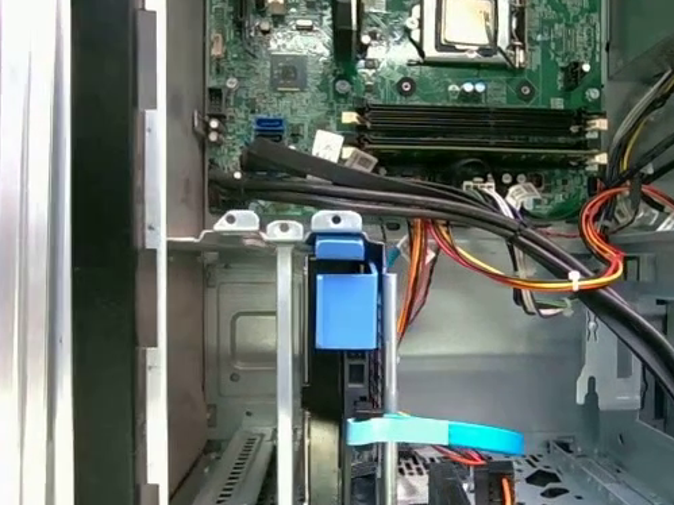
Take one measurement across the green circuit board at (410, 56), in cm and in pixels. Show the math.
Actual span ≈ 24.5 cm
Edges: (208, 56), (600, 56)
Span in pixels = 600 − 208 = 392 px
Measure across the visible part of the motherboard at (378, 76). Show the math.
Actual span ≈ 24.7 cm
Edges: (208, 76), (603, 76)
Span in pixels = 603 − 208 = 395 px
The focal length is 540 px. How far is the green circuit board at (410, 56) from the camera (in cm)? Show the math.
Depth = focal length × actual span / span in pixels = 540 × 24.5 / 392 = 33.8 cm
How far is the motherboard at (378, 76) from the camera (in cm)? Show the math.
Depth = focal length × actual span / span in pixels = 540 × 24.7 / 395 = 33.8 cm
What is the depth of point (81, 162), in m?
0.163
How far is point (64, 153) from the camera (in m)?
0.331
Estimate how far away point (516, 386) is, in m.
0.353
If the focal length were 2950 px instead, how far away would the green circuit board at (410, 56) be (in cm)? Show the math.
Depth = focal length × actual span / span in pixels = 2950 × 24.5 / 392 = 184.4 cm
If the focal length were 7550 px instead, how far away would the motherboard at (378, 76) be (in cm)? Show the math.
Depth = focal length × actual span / span in pixels = 7550 × 24.7 / 395 = 472.1 cm
